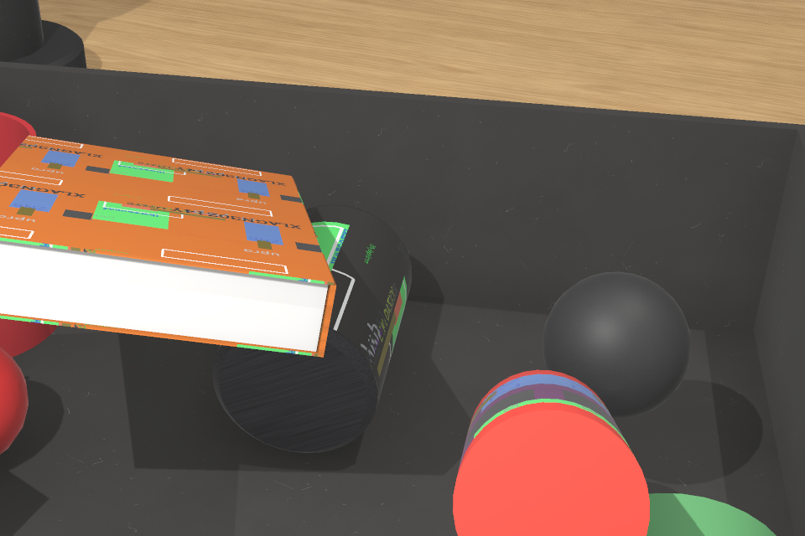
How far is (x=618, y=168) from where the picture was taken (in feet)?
1.863

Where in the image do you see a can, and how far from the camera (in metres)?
(355,350), 0.476 metres

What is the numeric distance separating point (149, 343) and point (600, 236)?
0.241 meters

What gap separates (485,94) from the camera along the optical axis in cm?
88.4

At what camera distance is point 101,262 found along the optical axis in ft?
1.201

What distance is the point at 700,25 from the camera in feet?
3.391

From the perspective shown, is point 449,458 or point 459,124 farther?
point 459,124

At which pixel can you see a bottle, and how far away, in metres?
(547, 464), 0.295 metres

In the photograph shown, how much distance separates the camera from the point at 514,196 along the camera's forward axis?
1.918 feet

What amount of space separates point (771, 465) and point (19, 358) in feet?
1.207

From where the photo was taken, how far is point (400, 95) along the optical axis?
570 millimetres

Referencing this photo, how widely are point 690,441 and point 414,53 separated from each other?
52.3 cm

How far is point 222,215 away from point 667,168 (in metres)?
0.239

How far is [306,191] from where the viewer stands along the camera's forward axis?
602 mm

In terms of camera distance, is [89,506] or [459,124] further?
[459,124]

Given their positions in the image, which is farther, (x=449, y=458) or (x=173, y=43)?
(x=173, y=43)

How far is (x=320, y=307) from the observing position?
383 millimetres

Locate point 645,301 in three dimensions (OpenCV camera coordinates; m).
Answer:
(0.090, 0.012, 0.416)

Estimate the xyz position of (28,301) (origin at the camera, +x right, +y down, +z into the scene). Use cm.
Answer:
(-12.1, 1.1, 36.5)
